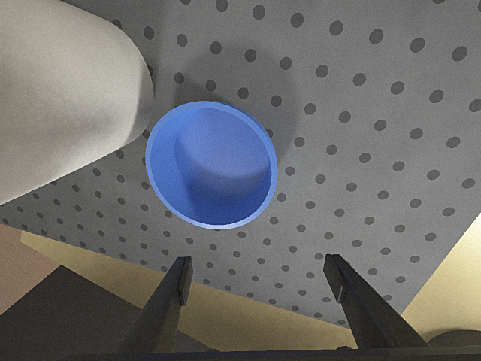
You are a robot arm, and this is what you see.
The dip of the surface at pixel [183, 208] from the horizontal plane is 86 deg.
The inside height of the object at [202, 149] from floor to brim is 1.5 inches.
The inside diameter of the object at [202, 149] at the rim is 4.2 inches.
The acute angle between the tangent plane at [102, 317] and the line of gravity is 0 deg.
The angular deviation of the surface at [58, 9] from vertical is 2 deg.
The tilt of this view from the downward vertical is 26 deg.
